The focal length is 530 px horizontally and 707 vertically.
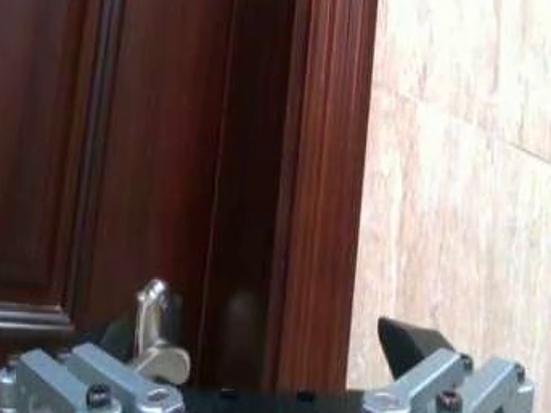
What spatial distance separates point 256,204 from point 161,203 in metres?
0.086

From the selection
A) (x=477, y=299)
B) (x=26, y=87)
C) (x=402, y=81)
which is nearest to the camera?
(x=26, y=87)

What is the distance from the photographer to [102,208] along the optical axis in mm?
427

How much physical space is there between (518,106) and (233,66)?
1.181 ft

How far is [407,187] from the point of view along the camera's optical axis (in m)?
0.519

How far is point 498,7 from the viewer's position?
2.019 ft

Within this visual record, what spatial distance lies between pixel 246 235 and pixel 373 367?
0.499ft

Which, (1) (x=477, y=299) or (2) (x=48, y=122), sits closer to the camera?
(2) (x=48, y=122)

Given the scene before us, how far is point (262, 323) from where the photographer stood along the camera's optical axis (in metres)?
0.430

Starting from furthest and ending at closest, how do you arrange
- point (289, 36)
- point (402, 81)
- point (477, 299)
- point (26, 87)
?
point (477, 299), point (402, 81), point (289, 36), point (26, 87)

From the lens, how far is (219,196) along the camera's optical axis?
486 millimetres

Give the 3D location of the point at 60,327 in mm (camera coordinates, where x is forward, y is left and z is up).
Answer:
(405, 170, -71)

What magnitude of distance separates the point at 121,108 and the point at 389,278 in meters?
0.272

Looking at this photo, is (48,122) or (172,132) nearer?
(48,122)

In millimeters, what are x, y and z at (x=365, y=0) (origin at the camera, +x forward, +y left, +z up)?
(449, -77, 134)

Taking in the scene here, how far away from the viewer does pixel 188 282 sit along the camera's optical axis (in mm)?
480

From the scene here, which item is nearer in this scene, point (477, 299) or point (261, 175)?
point (261, 175)

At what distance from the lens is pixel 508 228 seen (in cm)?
63.2

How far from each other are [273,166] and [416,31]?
0.644 feet

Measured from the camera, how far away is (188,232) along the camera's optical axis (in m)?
0.479

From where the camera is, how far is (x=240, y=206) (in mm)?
464

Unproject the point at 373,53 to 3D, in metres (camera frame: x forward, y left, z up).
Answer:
(0.456, -0.085, 0.100)

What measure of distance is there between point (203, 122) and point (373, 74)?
0.161 metres
